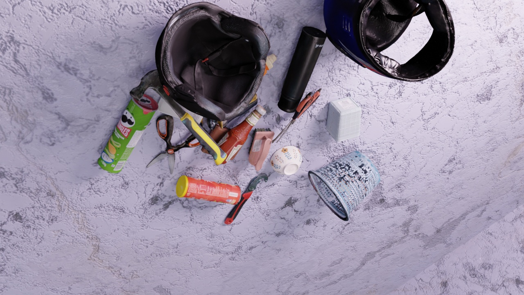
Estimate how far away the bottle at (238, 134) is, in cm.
111.0
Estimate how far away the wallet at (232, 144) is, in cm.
116.4
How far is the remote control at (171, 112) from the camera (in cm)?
102.3
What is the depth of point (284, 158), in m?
1.27
